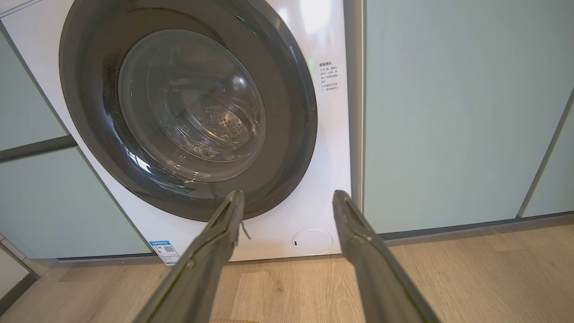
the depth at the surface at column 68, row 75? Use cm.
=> Roughly 39.1 cm.
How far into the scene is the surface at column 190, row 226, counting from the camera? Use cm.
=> Roughly 61.1 cm.
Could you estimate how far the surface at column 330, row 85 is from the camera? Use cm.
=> Roughly 41.6 cm.
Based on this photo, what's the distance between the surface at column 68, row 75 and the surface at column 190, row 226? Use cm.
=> Roughly 42.8 cm.
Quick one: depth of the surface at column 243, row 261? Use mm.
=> Roughly 714 mm.
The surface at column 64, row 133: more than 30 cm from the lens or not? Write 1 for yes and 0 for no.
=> 1
